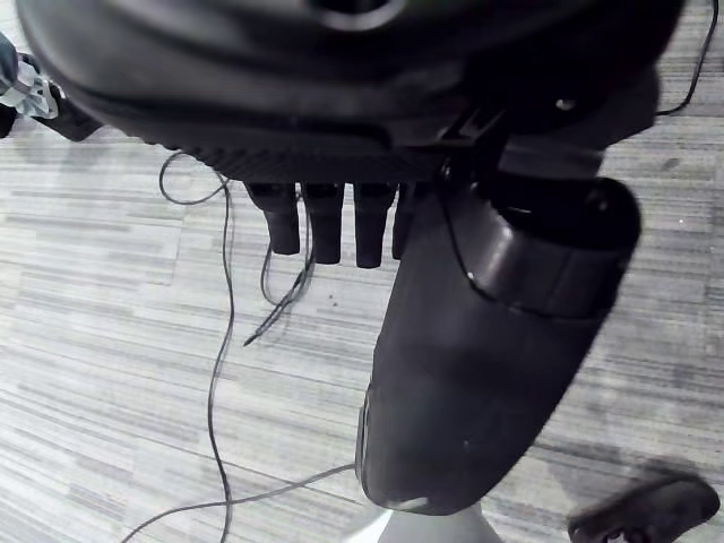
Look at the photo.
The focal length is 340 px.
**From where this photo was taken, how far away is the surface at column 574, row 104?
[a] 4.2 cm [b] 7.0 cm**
[a] 4.2 cm

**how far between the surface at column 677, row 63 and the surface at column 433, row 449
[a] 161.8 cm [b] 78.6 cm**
[b] 78.6 cm

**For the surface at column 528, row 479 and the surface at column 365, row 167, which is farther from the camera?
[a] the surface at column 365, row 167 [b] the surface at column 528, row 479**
[b] the surface at column 528, row 479

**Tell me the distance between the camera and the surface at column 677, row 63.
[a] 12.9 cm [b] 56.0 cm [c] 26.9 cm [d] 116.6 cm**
[b] 56.0 cm

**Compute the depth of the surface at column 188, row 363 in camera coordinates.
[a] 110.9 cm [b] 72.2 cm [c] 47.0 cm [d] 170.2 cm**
[b] 72.2 cm

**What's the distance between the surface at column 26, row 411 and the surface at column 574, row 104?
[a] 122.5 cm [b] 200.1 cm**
[a] 122.5 cm

